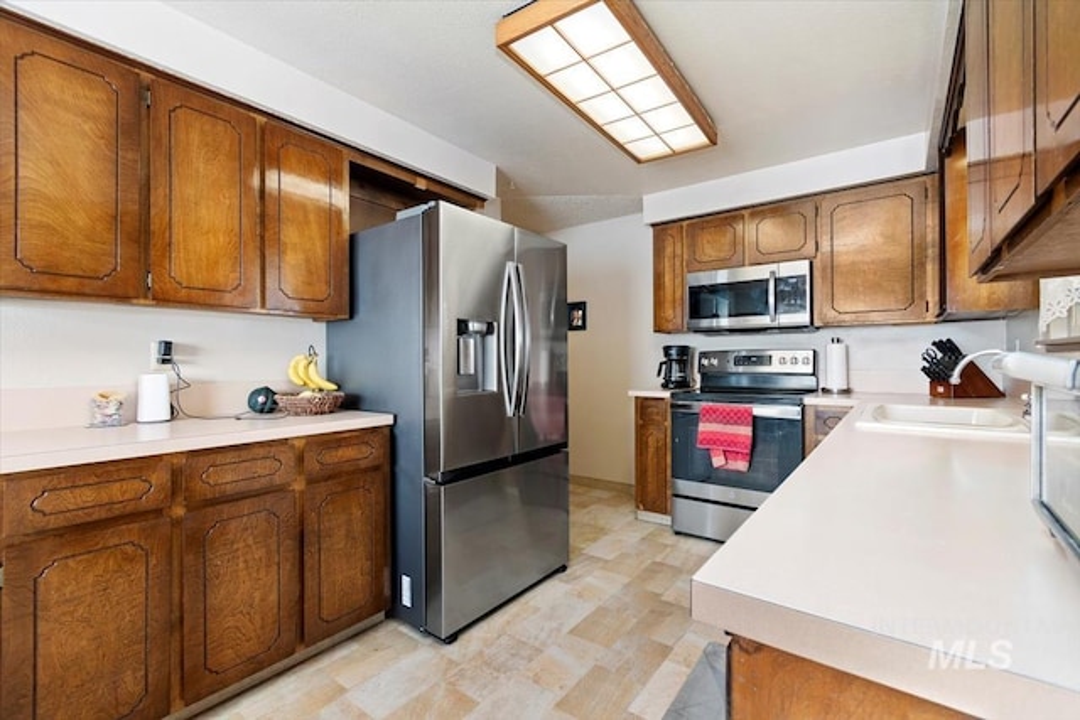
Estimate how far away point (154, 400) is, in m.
1.859
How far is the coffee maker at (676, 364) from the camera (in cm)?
367.6
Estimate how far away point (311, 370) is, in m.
2.295
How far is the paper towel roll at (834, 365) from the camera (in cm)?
316.8
